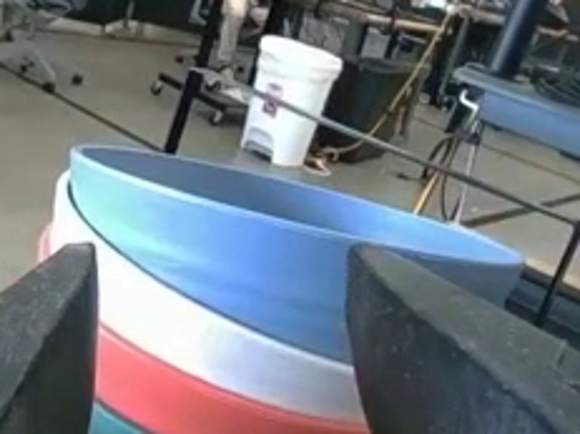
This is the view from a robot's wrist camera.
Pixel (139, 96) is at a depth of 493.6cm.
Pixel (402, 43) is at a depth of 548.8cm.
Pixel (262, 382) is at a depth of 21.8cm.
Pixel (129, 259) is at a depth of 22.1cm.
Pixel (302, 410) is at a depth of 22.2cm.
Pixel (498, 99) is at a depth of 127.7cm.
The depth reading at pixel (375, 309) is 9.9cm.
